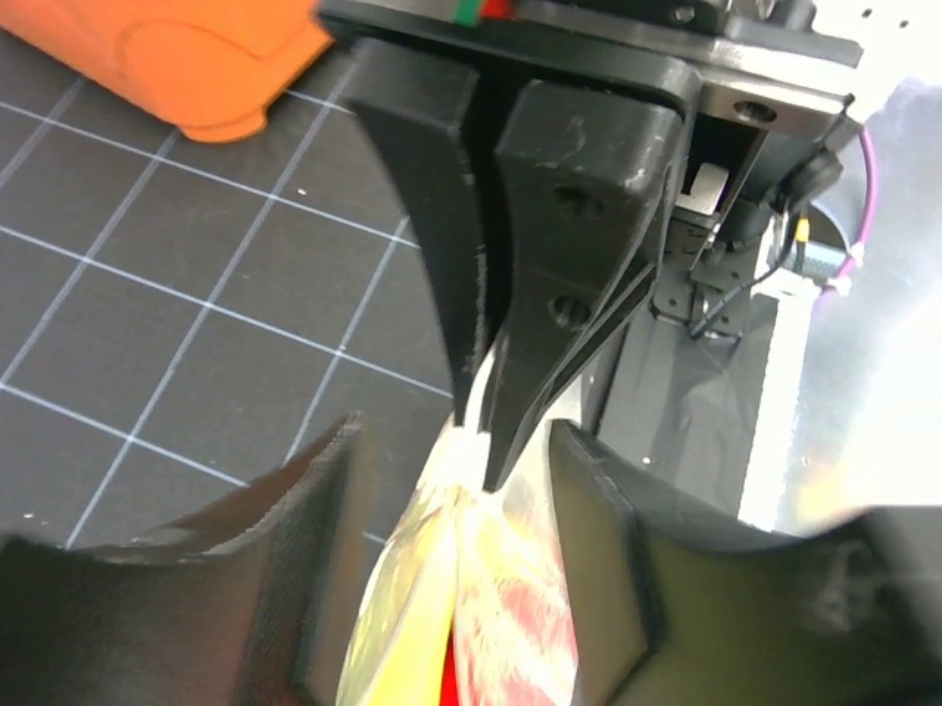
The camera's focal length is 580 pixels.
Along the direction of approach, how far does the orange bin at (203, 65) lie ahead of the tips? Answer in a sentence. Along where the gripper points, the separation between its tips and the orange bin at (203, 65) is 335 mm.
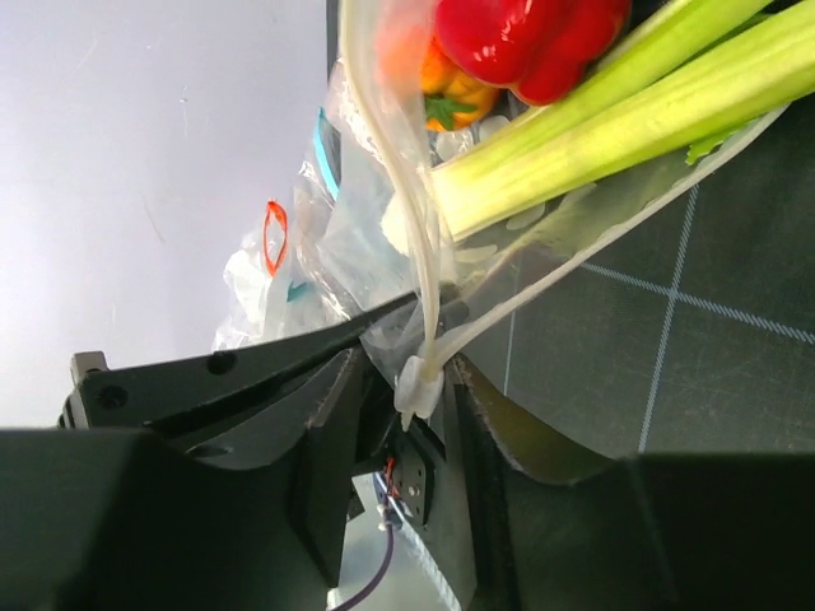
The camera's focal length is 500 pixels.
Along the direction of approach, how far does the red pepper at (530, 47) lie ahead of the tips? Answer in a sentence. Along where the gripper points, the separation between its tips and the red pepper at (530, 47) is 99 mm.
